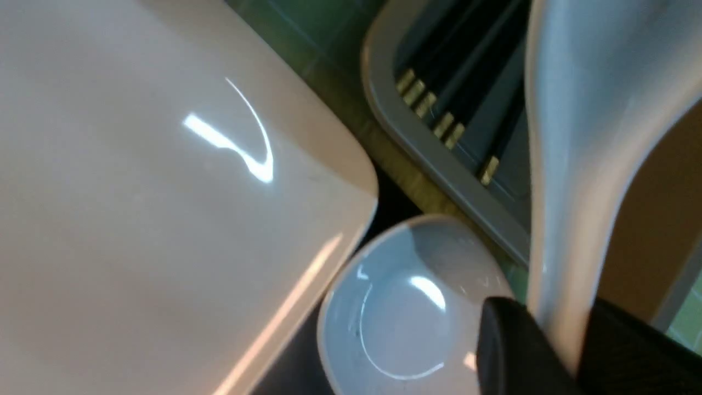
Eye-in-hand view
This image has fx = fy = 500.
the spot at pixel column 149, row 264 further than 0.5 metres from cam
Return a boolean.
false
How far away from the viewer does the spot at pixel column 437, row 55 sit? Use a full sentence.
The distance from the camera to the spot at pixel column 437, row 55 is 0.324 metres.
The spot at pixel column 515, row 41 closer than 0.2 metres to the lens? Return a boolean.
false
